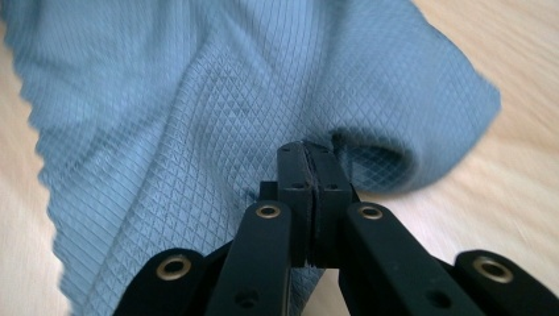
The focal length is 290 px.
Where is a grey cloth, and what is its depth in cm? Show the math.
Position in the image: (176, 86)
Edges: (44, 160), (469, 64)
Size in pixels = sqrt((469 - 44)**2 + (160 - 64)**2) = 436 px
True size ~ 15.8 cm
Depth = focal length * true size / size in pixels = 290 * 15.8 / 436 = 10.5 cm
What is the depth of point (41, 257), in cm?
9.8
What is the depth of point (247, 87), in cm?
10.8
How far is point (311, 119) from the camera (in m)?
0.097
